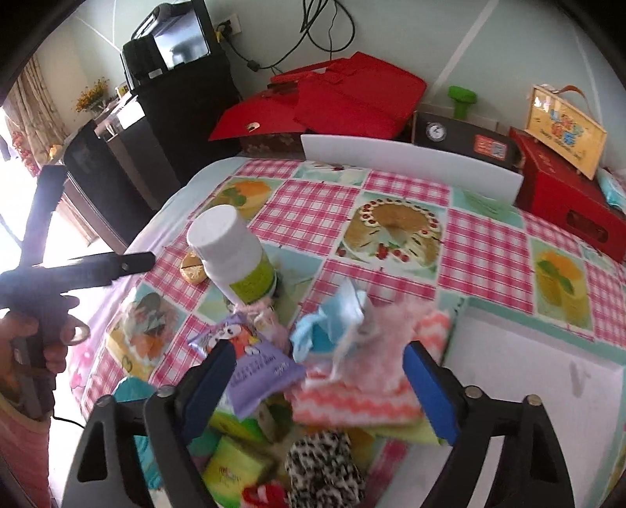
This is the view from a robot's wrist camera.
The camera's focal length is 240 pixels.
So how far away from us is point [139, 185] in this picture in m? Tell me briefly.
Answer:
From the lens, point [139, 185] is about 0.672 m away.
So how far away from us is point [420, 106] in this picture in m? Tell me briefly.
Answer:
From the lens, point [420, 106] is about 0.473 m away.
So how far away from us is point [292, 329] in this picture in m? Tell me briefly.
Answer:
From the lens, point [292, 329] is about 0.226 m away.
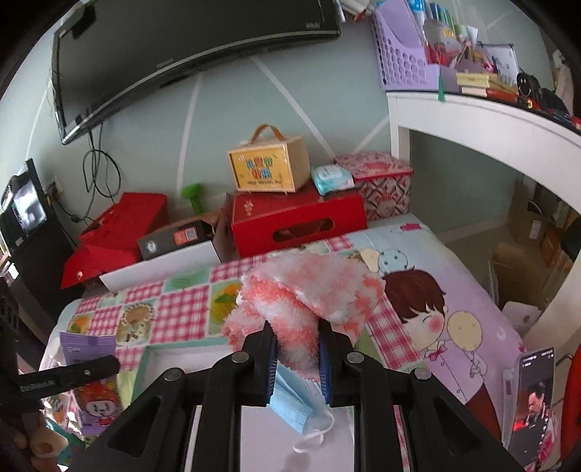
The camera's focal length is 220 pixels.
So how far away from us is point [252, 311] in this picture in m? Tell me briefly.
Answer:
From the lens, point [252, 311] is about 0.115 m away.
So how far away from us is point [218, 345] in this picture in m? Tell me briefly.
Answer:
From the lens, point [218, 345] is about 0.287 m away.
So how far away from us is point [137, 268] in this picture in m? Tell me briefly.
Answer:
From the lens, point [137, 268] is about 0.474 m away.
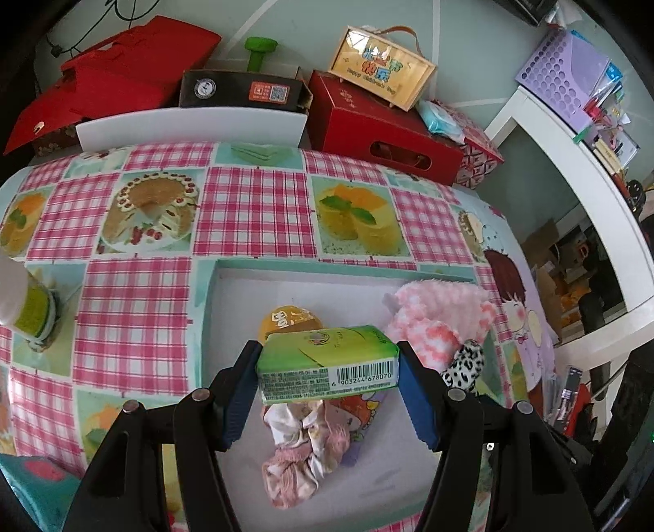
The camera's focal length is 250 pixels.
So how far away from us is point [292, 435] in this picture in m? Tell me briefly.
Answer:
From the lens, point [292, 435] is about 0.143 m away.
So how far away from us is point [518, 371] in this picture in m? Tell me briefly.
Answer:
From the lens, point [518, 371] is about 0.269 m away.
So how far away from us is point [184, 197] in this picture in m? Tell me briefly.
Answer:
From the lens, point [184, 197] is about 0.231 m away.
